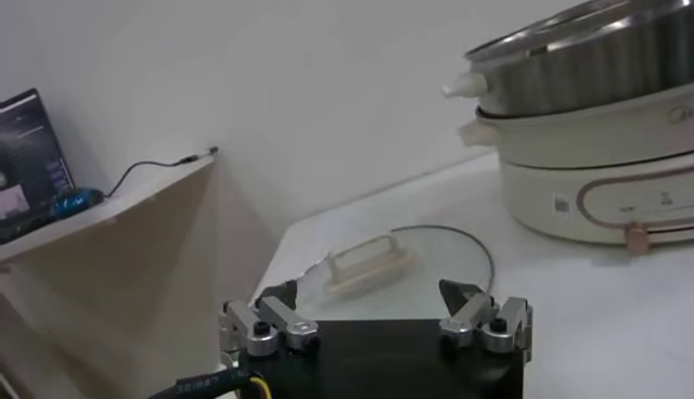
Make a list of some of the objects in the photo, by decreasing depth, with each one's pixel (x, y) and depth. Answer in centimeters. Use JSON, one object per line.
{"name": "laptop", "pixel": [34, 169], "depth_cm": 74.0}
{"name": "blue electronic device", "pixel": [72, 202], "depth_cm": 53.4}
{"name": "white shelf", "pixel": [108, 210], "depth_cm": 49.7}
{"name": "white electric cooker", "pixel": [587, 110], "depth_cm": 29.7}
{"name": "stainless steel steamer pot", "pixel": [593, 53], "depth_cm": 28.0}

